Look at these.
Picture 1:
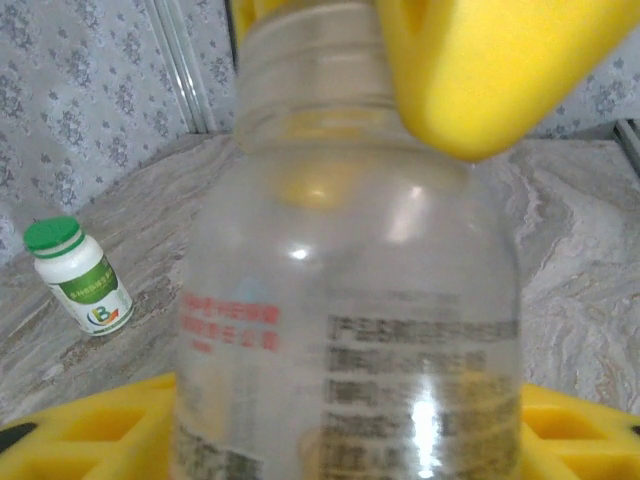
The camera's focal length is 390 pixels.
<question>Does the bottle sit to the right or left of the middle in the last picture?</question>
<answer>left</answer>
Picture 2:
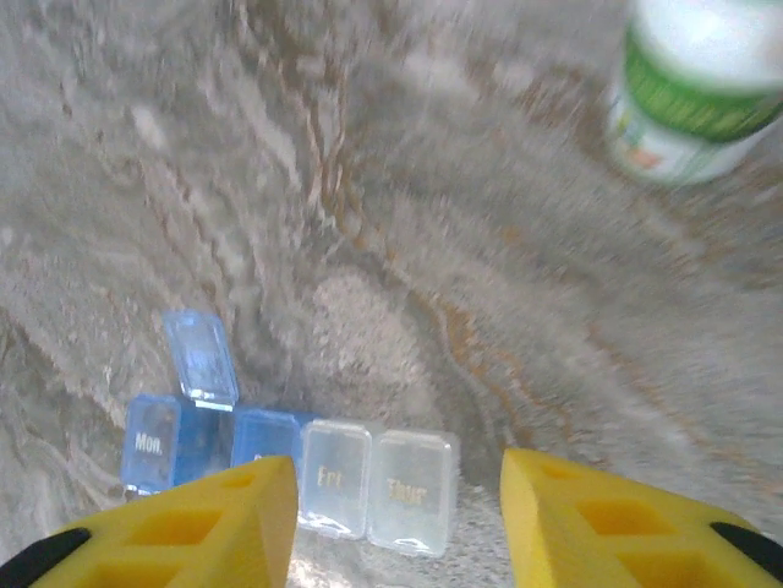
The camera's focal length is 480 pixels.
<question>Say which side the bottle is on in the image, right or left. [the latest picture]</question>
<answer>right</answer>
